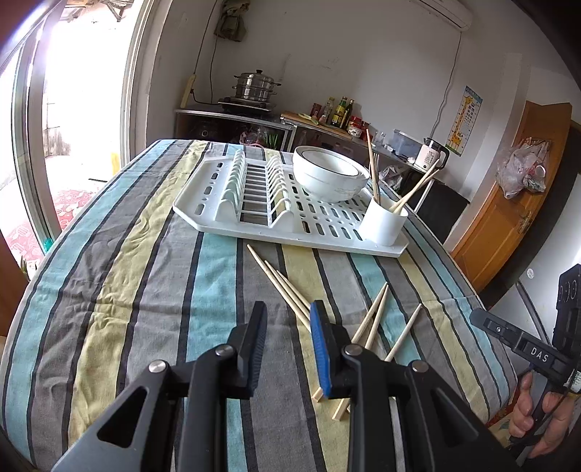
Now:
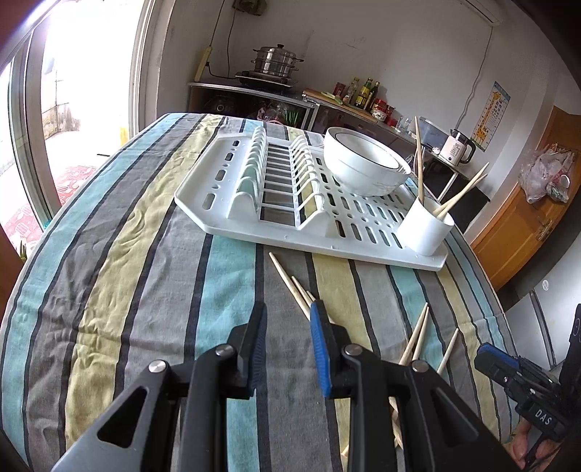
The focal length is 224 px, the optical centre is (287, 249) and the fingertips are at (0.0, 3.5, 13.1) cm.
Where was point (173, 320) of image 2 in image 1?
[173, 291]
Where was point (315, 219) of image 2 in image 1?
[282, 217]
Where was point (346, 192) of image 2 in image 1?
[313, 200]
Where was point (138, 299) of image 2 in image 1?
[146, 278]
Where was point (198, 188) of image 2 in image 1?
[191, 200]
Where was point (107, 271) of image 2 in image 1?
[121, 260]
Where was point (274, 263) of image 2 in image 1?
[251, 252]
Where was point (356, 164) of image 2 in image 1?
[320, 175]
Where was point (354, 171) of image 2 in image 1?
[318, 181]
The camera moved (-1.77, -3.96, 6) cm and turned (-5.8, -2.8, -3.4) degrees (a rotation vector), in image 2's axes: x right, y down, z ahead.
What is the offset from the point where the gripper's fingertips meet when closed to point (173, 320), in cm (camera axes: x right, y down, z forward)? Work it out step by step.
Match in image 1: (173, 291)
Lens distortion: too large to triangulate
Estimated depth ~ 14.8 cm
Right of the camera ~ -8.7 cm
Down from the camera ~ 5.4 cm
Offset = (right, down, depth) - fingertips = (-8.7, 5.4, 14.8) - (0.0, 3.5, 13.1) = (-8.7, 1.9, 1.7) cm
Between the fingers? no
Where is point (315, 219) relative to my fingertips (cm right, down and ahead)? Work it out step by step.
Match in image 1: (282, 217)
Lens distortion: small
With the camera's turn undone = (282, 217) rotated by (5.8, 2.8, 3.4) degrees = (296, 194)
Disparity in y = 194 - 219 = -25 px
Pixels from centre = 194 - 249 = -55 px
Depth = (focal length * move down - pixels from centre * move ahead) / disparity = (224 * (-3.96) - (-55) * 6) / (-25) = (-887.04 - (-330)) / (-25) = -557.04 / (-25) = 22.3 cm
Right of the camera ~ 2.9 cm
Down from the camera ~ -3.1 cm
Offset = (right, down, depth) - fingertips = (2.9, -3.1, 22.3) - (0.0, 3.5, 13.1) = (2.9, -6.6, 9.2) cm
Between the fingers? no
